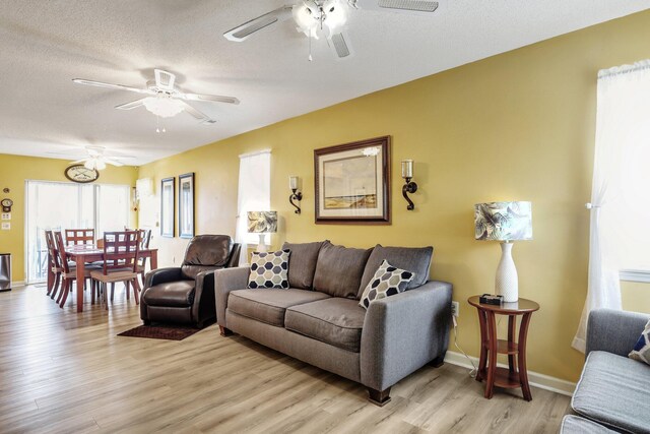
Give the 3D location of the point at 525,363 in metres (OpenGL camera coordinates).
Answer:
(1.36, -0.99, -2.33)

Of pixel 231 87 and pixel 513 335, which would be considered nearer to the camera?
pixel 513 335

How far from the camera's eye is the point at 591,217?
2254 mm

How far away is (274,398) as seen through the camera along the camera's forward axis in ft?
7.68

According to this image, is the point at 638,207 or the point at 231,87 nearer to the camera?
the point at 638,207

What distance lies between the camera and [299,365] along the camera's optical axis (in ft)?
9.48

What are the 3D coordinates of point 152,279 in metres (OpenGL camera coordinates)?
(-2.05, -0.74, -4.11)

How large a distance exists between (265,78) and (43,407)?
2.93m

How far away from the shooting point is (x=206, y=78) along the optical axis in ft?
10.1

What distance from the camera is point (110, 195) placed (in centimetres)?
773

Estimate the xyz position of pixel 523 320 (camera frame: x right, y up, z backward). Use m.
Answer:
(1.31, -0.69, -2.28)

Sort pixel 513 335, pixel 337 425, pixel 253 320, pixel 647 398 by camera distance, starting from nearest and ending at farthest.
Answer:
pixel 647 398
pixel 337 425
pixel 513 335
pixel 253 320

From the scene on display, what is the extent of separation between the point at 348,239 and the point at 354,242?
9 centimetres

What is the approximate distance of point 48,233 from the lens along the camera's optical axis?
5.30 m

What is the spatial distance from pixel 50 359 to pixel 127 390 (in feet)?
3.69

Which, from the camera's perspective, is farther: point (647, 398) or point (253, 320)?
point (253, 320)

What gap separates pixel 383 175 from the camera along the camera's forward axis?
339 centimetres

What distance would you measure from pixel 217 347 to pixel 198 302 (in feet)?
2.27

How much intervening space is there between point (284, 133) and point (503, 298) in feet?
10.4

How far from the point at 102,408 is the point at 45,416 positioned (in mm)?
306

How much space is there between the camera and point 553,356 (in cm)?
243

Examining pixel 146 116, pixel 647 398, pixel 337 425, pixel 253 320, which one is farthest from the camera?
pixel 146 116

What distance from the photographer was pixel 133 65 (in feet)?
9.15
